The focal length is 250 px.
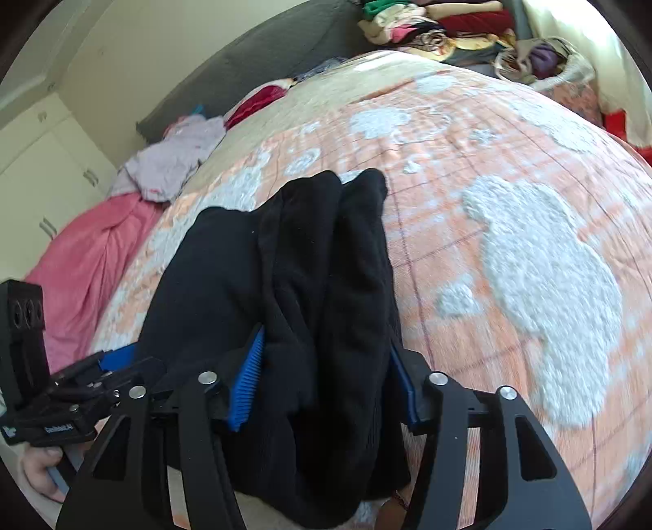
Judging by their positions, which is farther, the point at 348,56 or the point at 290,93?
the point at 348,56

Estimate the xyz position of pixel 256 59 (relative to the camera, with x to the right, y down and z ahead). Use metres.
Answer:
(-0.498, -1.534, 1.322)

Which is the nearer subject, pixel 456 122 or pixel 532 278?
pixel 532 278

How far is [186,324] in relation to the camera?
0.466 feet

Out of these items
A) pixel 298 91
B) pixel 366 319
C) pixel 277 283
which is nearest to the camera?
pixel 366 319

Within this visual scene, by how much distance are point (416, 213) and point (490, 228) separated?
0.060m

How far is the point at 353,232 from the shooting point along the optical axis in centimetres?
12.7

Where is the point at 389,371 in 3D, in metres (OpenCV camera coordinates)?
(0.027, 0.042, 0.093)

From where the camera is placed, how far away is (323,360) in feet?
0.341

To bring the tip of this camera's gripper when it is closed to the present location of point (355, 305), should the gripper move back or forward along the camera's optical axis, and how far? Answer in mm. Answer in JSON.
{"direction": "back", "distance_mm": 21}

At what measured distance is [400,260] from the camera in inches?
6.23

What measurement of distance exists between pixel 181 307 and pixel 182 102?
222.0 cm

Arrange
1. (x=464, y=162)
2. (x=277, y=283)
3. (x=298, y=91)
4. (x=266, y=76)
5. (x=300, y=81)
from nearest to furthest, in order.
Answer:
1. (x=277, y=283)
2. (x=464, y=162)
3. (x=298, y=91)
4. (x=300, y=81)
5. (x=266, y=76)

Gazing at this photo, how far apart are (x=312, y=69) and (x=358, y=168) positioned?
1.645 metres

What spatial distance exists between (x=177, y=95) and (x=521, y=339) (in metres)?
2.413

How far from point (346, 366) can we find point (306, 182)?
4.90 inches

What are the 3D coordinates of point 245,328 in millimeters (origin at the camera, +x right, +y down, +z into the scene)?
(-43, 34, 132)

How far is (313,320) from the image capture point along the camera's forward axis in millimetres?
115

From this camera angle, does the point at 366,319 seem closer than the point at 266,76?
Yes

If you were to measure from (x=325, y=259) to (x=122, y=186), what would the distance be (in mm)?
1018

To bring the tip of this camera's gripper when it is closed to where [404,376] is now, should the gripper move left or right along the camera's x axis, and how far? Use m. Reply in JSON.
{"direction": "right", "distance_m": 0.027}

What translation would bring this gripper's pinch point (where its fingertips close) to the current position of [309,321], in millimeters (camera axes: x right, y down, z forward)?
(-8, -12, -14)

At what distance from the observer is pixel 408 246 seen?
163mm

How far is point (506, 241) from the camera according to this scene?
0.408 ft

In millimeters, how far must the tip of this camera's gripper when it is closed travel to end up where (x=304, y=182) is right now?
105

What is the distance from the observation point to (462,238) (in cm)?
14.4

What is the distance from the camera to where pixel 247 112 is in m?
1.222
